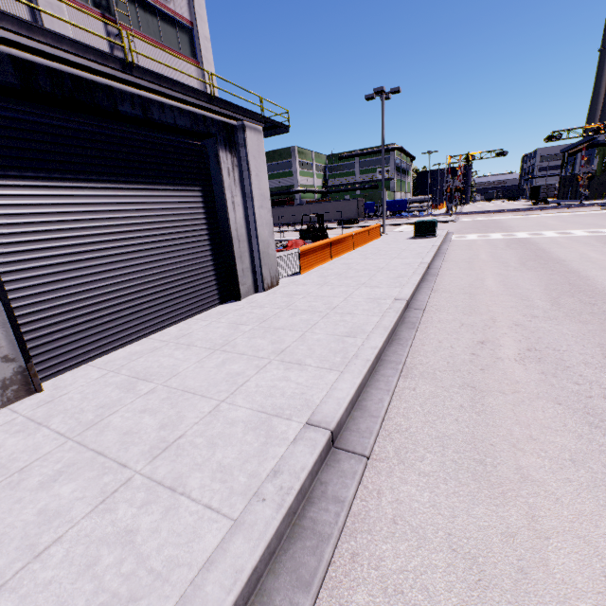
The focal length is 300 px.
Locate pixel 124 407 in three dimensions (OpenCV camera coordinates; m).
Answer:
(-2.43, 1.43, 4.13)

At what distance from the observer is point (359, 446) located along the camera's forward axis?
3.36m

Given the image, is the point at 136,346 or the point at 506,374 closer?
the point at 506,374

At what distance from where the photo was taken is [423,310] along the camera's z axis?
7.44 metres

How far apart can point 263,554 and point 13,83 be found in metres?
6.52

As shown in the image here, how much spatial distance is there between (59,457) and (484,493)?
4.36 m

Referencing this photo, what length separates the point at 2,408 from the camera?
4371 millimetres

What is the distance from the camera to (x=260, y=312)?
7.64 metres

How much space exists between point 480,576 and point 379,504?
0.84m

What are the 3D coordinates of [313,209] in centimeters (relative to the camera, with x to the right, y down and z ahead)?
(164, -1402, 4556)

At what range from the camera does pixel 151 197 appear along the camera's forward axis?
6562 millimetres

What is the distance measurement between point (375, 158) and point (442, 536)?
250ft

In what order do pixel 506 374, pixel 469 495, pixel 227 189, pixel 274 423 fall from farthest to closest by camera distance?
1. pixel 227 189
2. pixel 506 374
3. pixel 274 423
4. pixel 469 495

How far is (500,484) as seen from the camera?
2852mm

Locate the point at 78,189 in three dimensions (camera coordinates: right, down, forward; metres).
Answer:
(-3.95, -1.99, 5.32)

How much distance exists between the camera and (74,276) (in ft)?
17.6

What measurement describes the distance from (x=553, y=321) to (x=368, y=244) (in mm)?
13570

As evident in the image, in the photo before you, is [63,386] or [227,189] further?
[227,189]

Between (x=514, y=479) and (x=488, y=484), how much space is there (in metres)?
0.27

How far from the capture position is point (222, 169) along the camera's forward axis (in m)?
7.94

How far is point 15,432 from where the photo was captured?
3820mm

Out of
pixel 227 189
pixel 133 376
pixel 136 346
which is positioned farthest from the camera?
pixel 227 189

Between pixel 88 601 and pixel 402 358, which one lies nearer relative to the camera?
pixel 88 601
